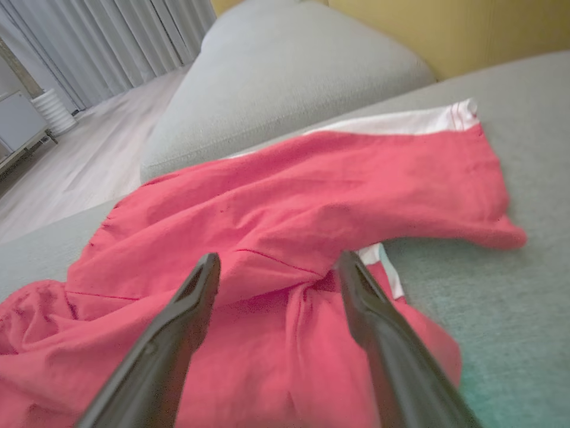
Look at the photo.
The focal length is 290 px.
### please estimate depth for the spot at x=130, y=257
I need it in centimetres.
18.1 cm.

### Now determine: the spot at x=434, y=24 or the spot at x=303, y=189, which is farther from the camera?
The spot at x=434, y=24.

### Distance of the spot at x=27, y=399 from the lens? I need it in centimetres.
12.7 cm.

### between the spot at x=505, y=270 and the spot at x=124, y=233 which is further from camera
The spot at x=124, y=233.

